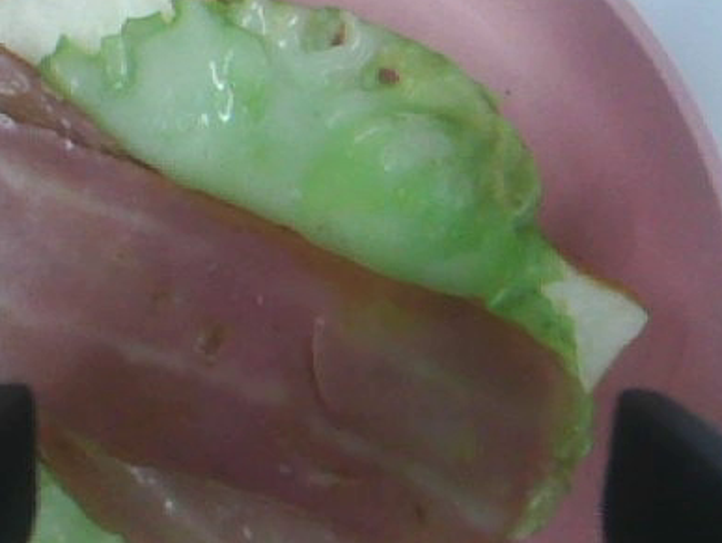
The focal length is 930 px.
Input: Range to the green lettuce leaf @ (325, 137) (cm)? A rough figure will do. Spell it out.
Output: Sixteen centimetres.
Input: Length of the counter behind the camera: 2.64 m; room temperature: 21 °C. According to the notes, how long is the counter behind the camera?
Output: 2.64 m
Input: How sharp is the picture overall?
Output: Somewhat soft and grainy
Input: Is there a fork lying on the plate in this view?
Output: No, there isn't.
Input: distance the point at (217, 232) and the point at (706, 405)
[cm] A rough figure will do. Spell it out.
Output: Ten centimetres.
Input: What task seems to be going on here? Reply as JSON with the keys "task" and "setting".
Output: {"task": "assembling a sandwich", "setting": "on a pink plate"}
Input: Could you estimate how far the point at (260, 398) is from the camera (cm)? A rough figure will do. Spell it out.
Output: Fifteen centimetres.
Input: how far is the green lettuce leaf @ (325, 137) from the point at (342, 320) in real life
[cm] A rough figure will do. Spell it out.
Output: Three centimetres.
